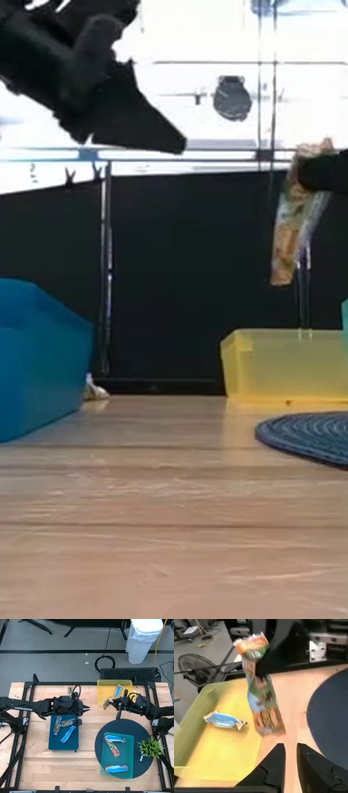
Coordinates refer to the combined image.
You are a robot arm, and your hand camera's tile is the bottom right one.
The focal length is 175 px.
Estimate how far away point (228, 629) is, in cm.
26.4
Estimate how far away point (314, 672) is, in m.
0.51
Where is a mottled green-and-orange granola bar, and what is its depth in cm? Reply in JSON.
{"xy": [263, 700], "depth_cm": 21.2}
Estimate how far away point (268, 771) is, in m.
0.07
